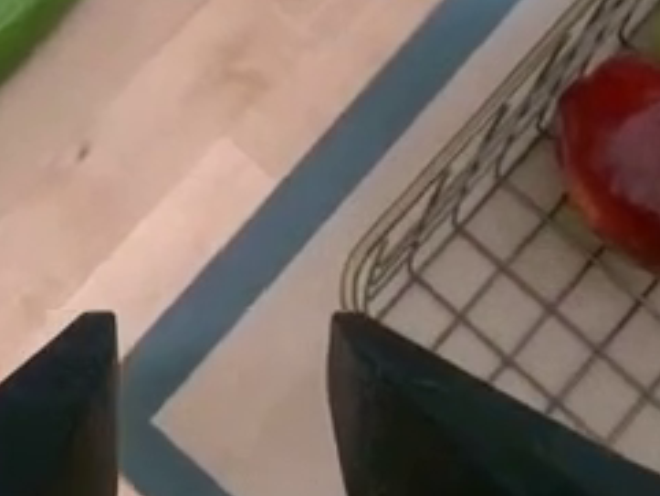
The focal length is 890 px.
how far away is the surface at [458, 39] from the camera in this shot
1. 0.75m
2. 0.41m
2. 0.41m
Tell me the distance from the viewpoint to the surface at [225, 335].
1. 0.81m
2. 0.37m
2. 0.37m
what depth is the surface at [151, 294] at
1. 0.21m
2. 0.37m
2. 0.37m
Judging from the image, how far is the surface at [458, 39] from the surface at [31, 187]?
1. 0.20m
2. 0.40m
1. 0.20m
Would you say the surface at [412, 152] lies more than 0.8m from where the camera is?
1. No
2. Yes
1. No
